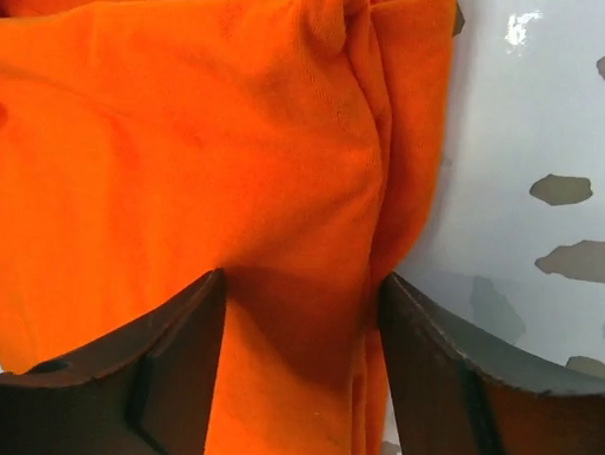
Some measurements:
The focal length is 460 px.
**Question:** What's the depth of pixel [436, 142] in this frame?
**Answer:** Roughly 0.123m.

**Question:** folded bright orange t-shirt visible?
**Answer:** yes

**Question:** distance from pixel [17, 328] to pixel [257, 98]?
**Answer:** approx 0.183m

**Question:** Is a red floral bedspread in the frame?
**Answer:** no

